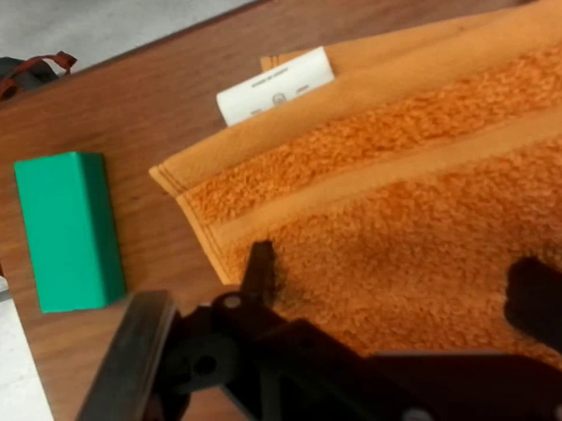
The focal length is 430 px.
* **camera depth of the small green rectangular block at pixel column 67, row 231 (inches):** 6.6
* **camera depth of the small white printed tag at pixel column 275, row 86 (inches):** 6.1
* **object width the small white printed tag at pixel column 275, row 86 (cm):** 1.3
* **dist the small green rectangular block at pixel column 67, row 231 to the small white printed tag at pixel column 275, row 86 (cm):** 9.9
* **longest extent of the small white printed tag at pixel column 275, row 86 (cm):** 4.4
